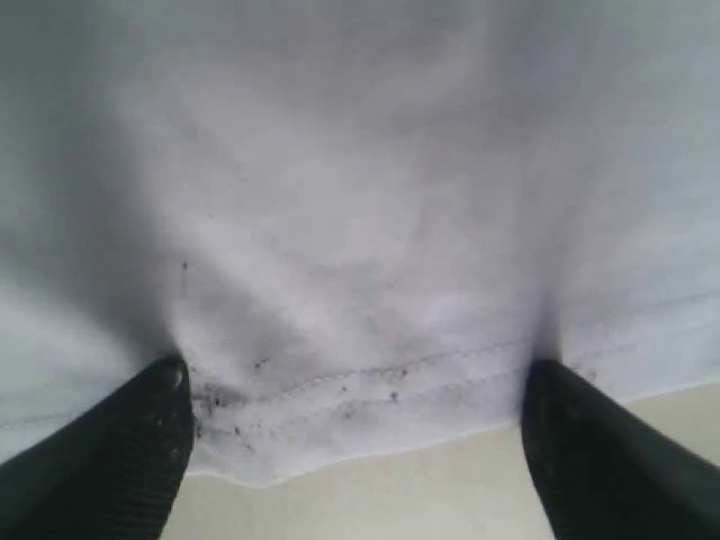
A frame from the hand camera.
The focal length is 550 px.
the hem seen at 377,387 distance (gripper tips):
0.5 cm
